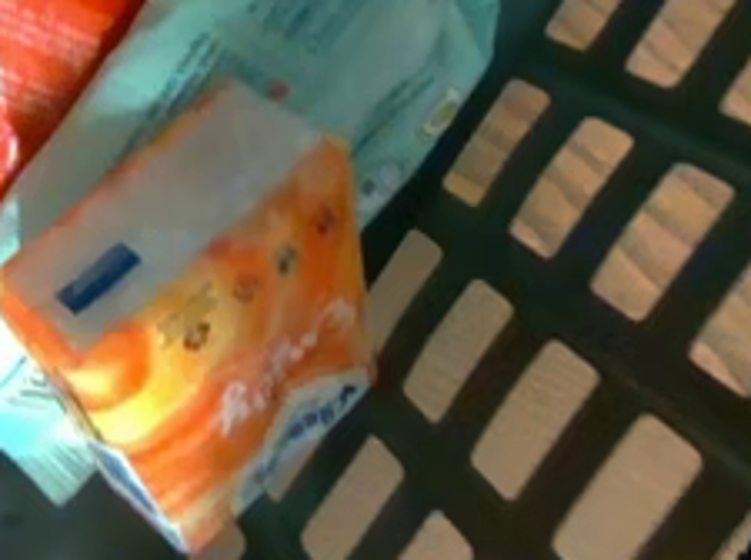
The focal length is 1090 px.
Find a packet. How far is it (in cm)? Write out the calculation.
Position in the image: (185, 298)
Edges: (85, 421), (353, 190)
Size in the image = √((353 − 85)² + (421 − 190)²) = 354 px
Actual size ≈ 5.1 cm
Distance = focal length × actual size ÷ size in the image = 1090 × 5.1 ÷ 354 = 15.7 cm
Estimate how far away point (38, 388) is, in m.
0.186
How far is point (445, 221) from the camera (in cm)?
21.6
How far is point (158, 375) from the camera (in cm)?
15.0
